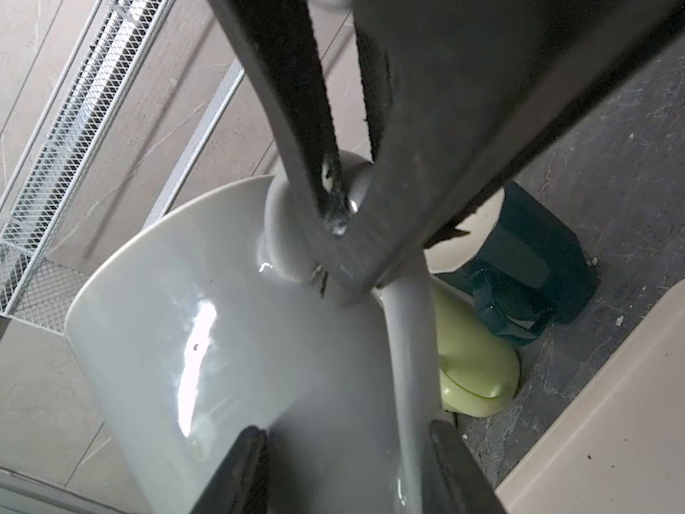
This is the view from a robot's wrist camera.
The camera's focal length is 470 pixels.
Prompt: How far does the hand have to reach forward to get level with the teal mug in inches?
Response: Around 8.3 in to go.

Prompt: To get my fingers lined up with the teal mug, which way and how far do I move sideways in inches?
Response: Maybe 4.9 in to the right.

